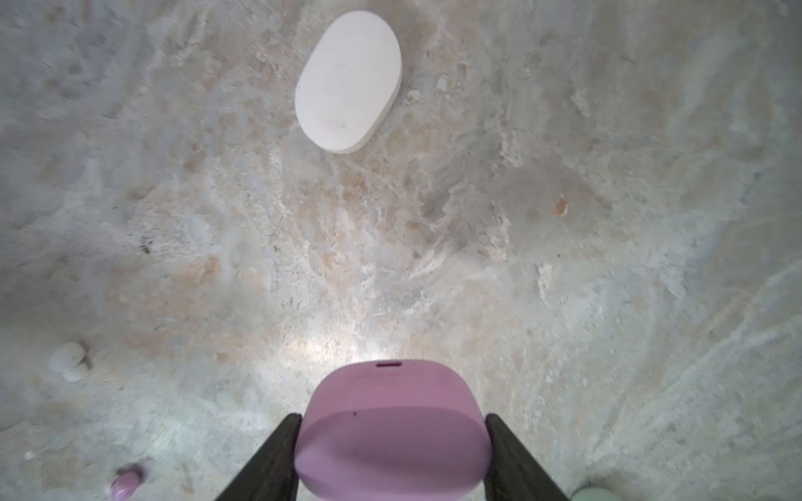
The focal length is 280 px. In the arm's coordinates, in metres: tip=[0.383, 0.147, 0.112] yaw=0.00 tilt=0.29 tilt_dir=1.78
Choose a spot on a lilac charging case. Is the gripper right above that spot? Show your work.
Lilac charging case: pixel (393, 428)
Spot straight below the gripper: (390, 426)
Error right in the picture ≈ 0.001 m
Error up in the picture ≈ 0.013 m
Picture right, in the arm's axes = (cos(yaw), sin(yaw)) = (cos(0.00), sin(0.00)) = (1.000, 0.000)
Picture up, in the arm's axes = (-sin(yaw), cos(yaw)) = (0.000, 1.000)
Move = error right * picture right + error up * picture up = 0.001 * (1.000, 0.000) + 0.013 * (0.000, 1.000) = (0.001, 0.013) m
New position = tip + move = (0.383, 0.147) + (0.001, 0.013) = (0.384, 0.160) m
Length of the move = sqrt(0.001^2 + 0.013^2) = 0.013 m
Lined up (within 0.02 m)? 0.013 < 0.02, so yes
